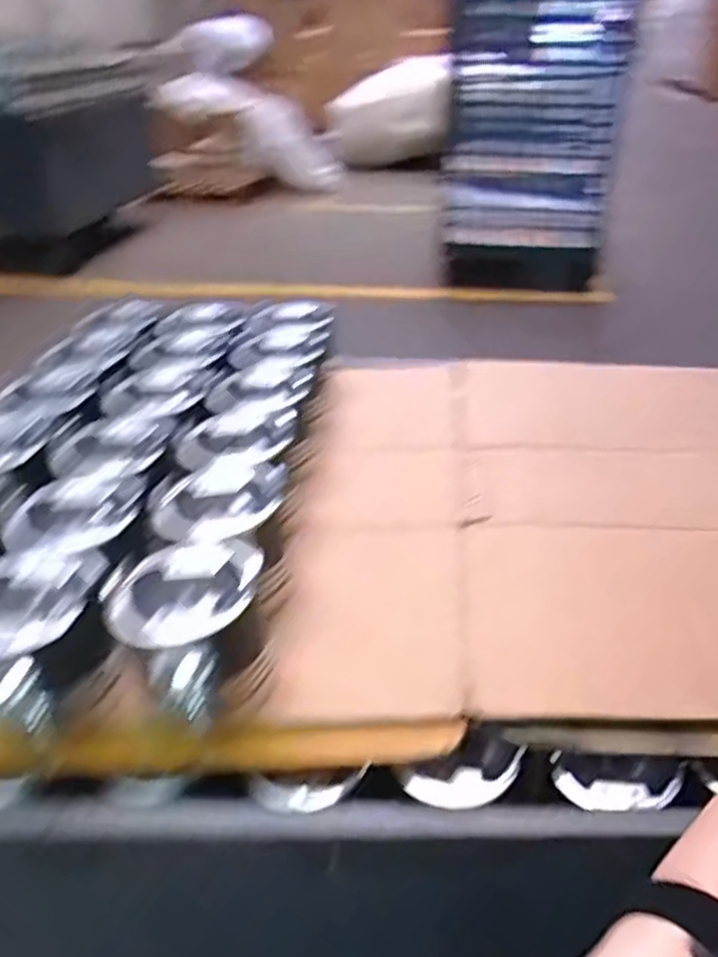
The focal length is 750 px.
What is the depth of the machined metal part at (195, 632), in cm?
55.4
